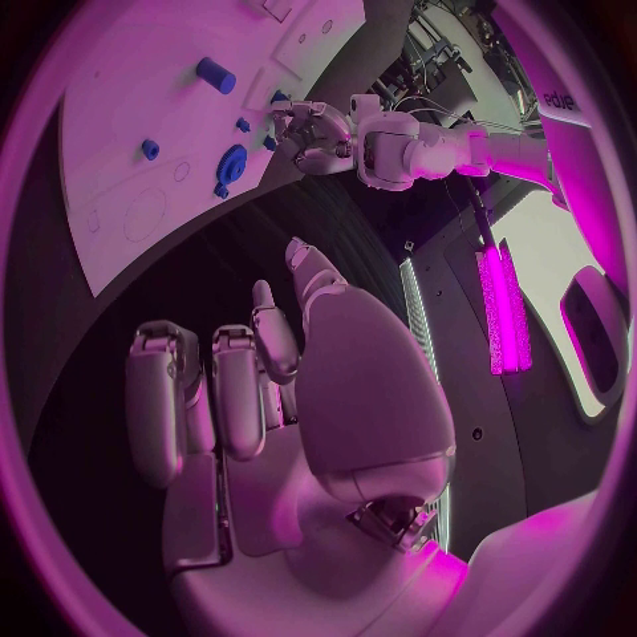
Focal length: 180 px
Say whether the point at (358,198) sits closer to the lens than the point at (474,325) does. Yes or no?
no
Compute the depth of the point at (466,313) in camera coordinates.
approx. 141 cm
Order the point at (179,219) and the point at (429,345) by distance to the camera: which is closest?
the point at (179,219)
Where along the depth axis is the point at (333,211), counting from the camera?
approx. 162 cm
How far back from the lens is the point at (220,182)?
approx. 24 cm
